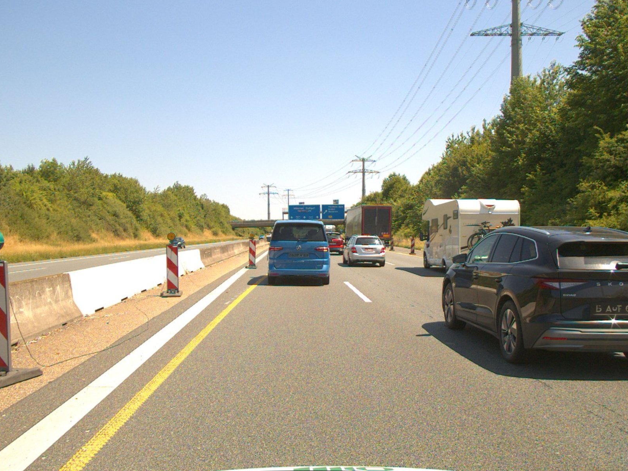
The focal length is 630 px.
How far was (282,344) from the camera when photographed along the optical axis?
8.81 m

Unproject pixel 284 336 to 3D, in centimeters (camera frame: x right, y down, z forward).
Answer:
(-43, 143, 938)

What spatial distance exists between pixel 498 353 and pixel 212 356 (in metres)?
3.69

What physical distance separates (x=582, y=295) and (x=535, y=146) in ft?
147

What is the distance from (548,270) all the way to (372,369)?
222cm

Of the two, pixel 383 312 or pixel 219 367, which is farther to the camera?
pixel 383 312

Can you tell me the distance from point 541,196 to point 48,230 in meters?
48.8

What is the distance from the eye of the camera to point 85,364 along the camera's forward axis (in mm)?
7375

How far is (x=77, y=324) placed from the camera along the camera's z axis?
10734mm

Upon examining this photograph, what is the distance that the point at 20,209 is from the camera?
205 ft

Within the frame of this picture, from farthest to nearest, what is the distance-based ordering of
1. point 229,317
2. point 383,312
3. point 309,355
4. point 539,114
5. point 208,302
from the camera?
point 539,114, point 208,302, point 383,312, point 229,317, point 309,355

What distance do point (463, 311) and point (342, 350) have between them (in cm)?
243

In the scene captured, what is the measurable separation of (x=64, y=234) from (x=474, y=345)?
67558mm

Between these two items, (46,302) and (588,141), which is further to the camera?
(588,141)

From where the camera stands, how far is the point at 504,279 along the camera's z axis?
320 inches

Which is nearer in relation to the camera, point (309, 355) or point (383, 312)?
point (309, 355)

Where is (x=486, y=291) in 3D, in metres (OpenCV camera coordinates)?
(2.32, 0.71, 8.54)

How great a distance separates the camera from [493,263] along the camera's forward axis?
8.55 metres

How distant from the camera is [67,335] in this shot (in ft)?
30.8

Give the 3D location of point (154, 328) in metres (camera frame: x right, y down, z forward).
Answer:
(-2.52, 1.41, 10.01)

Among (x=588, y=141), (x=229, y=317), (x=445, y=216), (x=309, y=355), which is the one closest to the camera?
(x=309, y=355)

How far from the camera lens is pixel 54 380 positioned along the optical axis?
21.2ft

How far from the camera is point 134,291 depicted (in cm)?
1546
